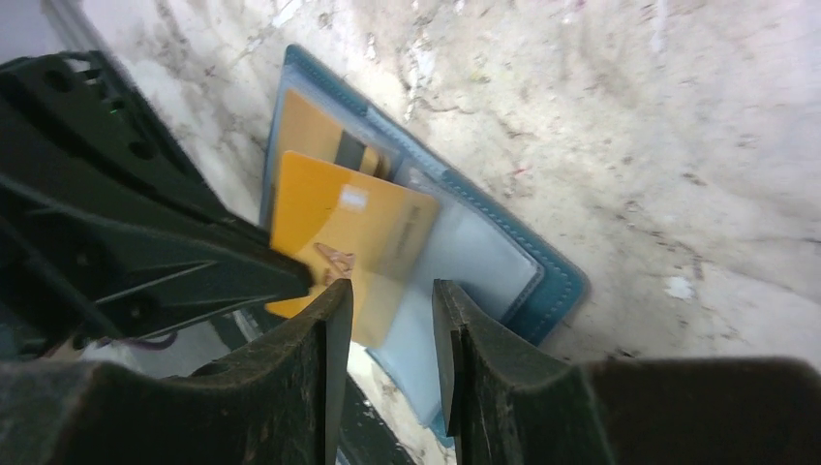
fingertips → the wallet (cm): 3.5
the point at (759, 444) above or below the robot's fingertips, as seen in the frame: below
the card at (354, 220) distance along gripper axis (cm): 2.1
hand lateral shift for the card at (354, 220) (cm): 1.4 left
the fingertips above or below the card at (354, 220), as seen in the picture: below
